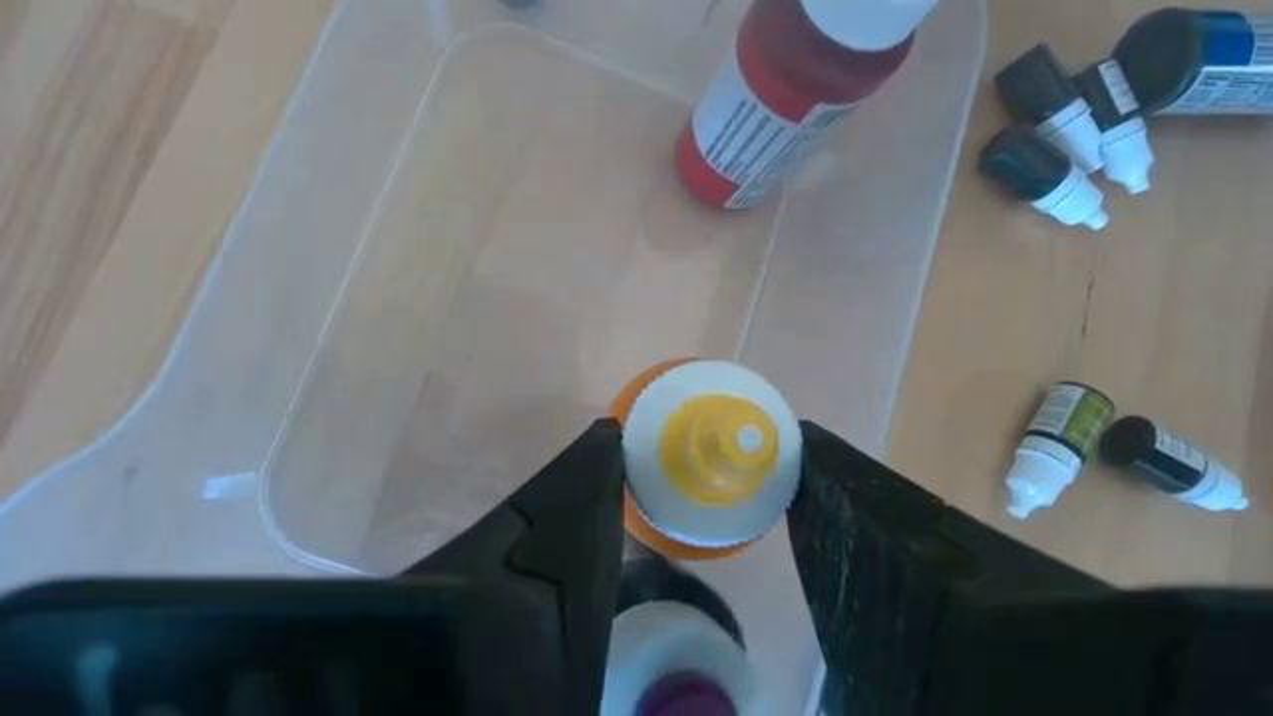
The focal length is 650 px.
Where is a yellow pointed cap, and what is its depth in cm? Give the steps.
Position in the image: (719, 440)
Edges: (679, 408), (759, 488)
Span in the image = √((759 − 679)² + (488 − 408)²) = 113 px
Real span ≈ 1.6 cm
Distance from the camera = focal length × real span ÷ span in the image = 650 × 1.6 ÷ 113 = 9.2 cm
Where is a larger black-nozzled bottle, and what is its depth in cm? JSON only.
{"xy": [1190, 52], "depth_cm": 21.7}
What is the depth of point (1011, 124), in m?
0.225
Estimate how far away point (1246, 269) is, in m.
0.246
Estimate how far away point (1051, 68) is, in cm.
22.1
